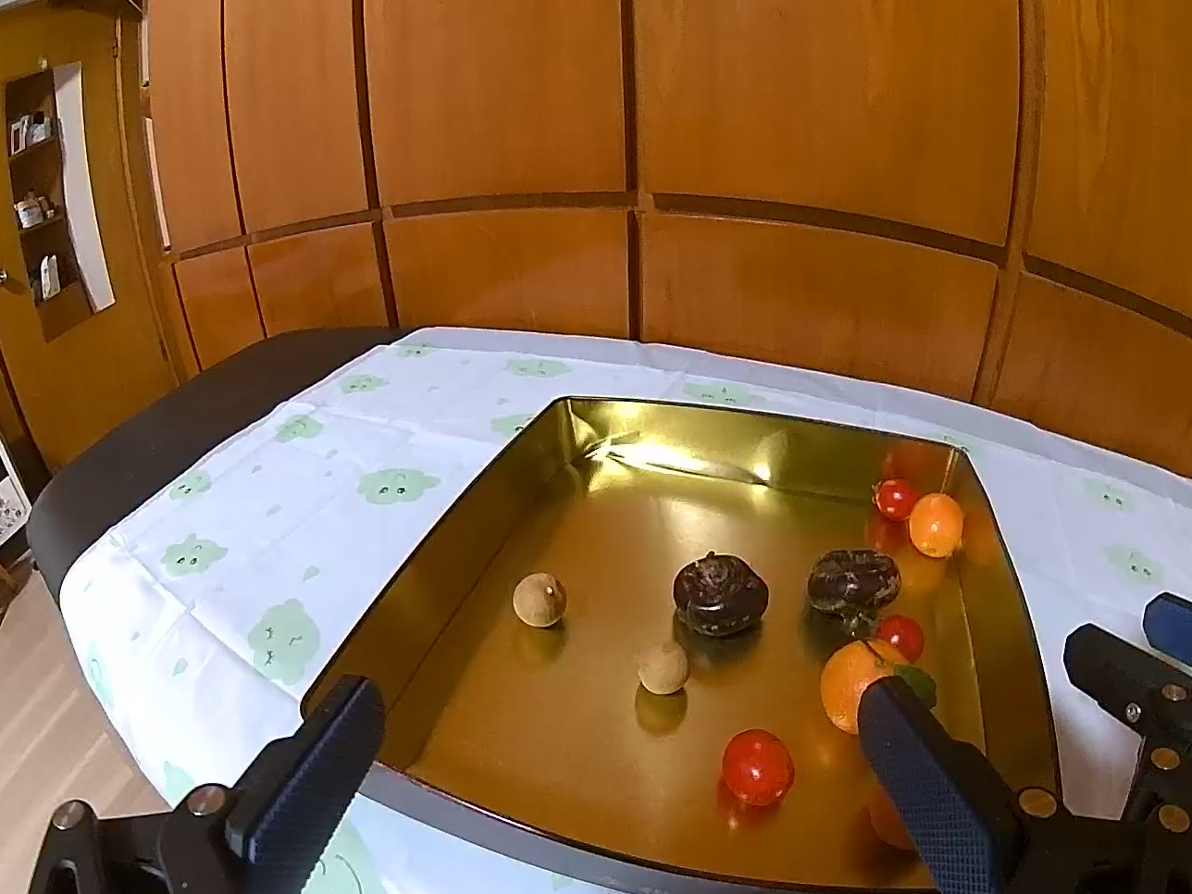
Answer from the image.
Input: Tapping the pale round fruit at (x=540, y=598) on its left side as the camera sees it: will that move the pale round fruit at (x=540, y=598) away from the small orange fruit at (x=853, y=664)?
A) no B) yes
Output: A
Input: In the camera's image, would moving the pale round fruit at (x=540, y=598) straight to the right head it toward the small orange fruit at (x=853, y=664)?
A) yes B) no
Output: A
